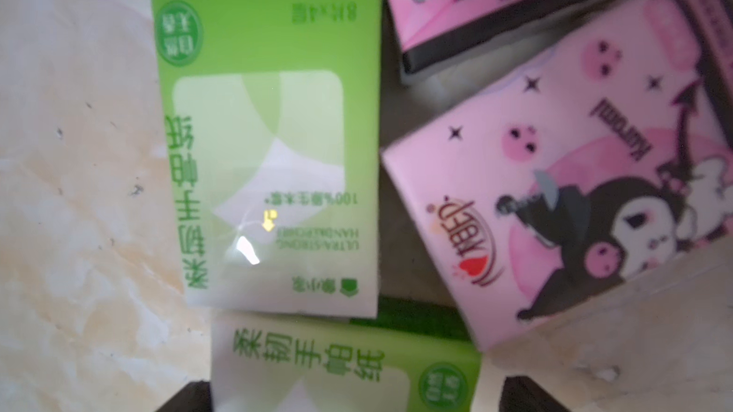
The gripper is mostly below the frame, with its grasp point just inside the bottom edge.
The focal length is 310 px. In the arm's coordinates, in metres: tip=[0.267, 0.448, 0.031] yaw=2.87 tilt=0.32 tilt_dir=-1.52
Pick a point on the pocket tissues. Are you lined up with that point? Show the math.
Pocket tissues: at (272, 145)
Spot straight below the gripper: (355, 406)
Error right in the image ≈ -0.019 m
Error up in the image ≈ 0.071 m
Image right, in the arm's axes = (cos(yaw), sin(yaw)) = (cos(2.87), sin(2.87)) = (-0.963, 0.268)
Image up, in the arm's axes = (-sin(yaw), cos(yaw)) = (-0.268, -0.963)
Move = error right · image right + error up · image up = -0.019 · (-0.963, 0.268) + 0.071 · (-0.268, -0.963) = (-0.001, -0.073) m
Goal = tip + move = (0.267, 0.448) + (-0.001, -0.073) = (0.266, 0.375) m
Length of the move = √((-0.001)² + (-0.073)²) = 0.073 m
Lined up (within 0.02 m)? 0.073 ≥ 0.02, so no
